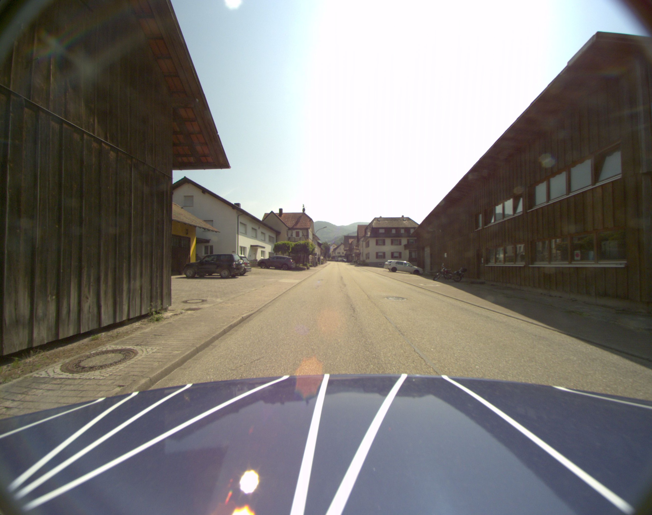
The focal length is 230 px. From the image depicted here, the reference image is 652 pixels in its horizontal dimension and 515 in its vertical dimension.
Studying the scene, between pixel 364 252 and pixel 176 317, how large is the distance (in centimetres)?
6338

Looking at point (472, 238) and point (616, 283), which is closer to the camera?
point (616, 283)

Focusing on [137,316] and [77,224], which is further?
[137,316]

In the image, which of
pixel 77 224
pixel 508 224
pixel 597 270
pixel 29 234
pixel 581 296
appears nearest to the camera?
pixel 29 234

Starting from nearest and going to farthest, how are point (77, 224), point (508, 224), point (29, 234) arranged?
point (29, 234) < point (77, 224) < point (508, 224)

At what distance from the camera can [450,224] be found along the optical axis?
71.4ft

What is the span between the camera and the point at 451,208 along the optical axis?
21.1 metres

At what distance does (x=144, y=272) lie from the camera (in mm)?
5216

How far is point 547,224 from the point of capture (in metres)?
8.97

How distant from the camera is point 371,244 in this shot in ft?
173

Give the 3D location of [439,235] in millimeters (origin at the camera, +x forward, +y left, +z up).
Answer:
(26162, -12777, 2810)

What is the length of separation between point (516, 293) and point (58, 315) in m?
15.2

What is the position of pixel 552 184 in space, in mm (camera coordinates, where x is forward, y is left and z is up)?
(8955, -8803, 2934)

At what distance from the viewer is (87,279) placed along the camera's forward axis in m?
3.97

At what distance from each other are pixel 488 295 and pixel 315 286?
8.80 m

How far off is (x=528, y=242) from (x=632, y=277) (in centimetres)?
451

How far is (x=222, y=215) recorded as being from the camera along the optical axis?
2603 centimetres

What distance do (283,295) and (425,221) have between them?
80.2 ft

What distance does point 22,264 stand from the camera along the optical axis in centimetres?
314

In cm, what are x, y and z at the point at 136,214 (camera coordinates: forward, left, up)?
(499, 416, 100)

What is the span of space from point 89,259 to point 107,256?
34 centimetres

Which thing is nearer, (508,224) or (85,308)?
(85,308)

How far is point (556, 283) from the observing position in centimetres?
850
